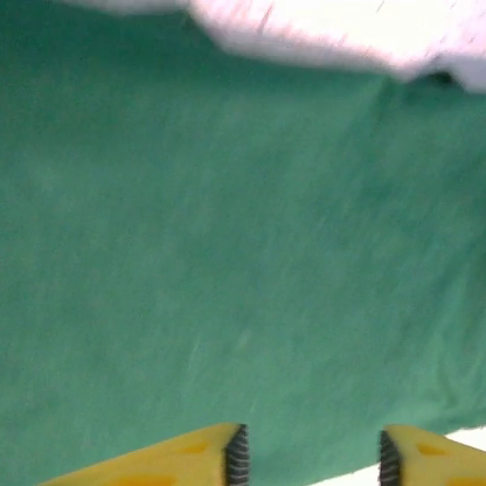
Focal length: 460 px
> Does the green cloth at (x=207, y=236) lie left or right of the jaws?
Left
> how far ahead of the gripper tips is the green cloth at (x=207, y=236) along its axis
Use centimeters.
11.6 cm
